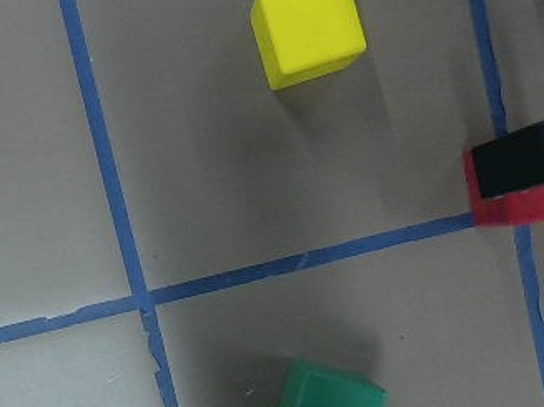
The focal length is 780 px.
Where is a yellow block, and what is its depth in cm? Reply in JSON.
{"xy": [305, 17], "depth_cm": 42.6}
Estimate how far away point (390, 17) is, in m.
0.467
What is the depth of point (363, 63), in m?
0.471
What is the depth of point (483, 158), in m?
0.410
